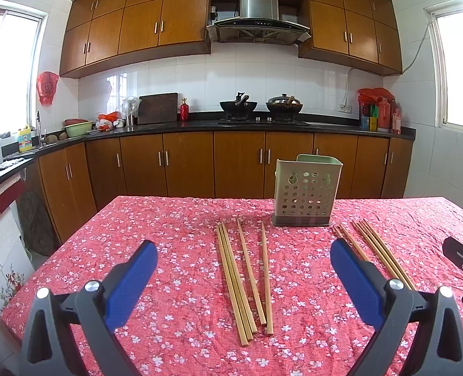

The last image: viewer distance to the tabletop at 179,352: 0.17 m.
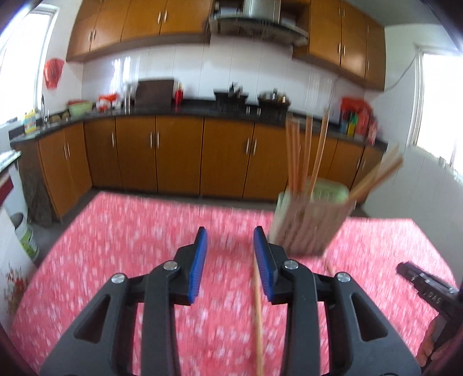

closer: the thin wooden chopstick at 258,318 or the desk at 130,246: The thin wooden chopstick.
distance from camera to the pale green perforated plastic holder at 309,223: 0.28 m.
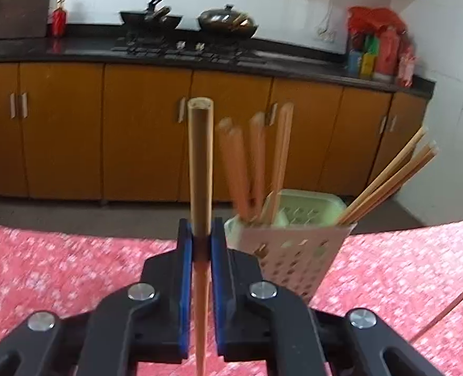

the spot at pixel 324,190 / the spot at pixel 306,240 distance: 1.63 m.
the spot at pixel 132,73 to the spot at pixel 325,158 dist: 1.13 m.
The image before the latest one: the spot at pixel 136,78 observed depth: 1.48 m.
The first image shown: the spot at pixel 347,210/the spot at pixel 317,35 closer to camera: The spot at pixel 347,210.
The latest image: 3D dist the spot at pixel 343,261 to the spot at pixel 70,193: 1.36 m.
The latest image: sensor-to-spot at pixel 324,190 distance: 1.90 m.
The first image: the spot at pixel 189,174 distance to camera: 1.58 m.
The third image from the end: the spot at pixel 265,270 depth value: 0.30 m.
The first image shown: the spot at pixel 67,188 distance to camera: 1.27 m.
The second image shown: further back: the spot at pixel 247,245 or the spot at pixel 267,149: The spot at pixel 267,149.
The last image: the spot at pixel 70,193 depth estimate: 1.45 m.
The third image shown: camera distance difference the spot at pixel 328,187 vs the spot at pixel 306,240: 1.56 m.
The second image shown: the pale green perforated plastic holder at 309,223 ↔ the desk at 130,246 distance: 0.33 m.
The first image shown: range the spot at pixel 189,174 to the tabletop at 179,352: 1.46 m.
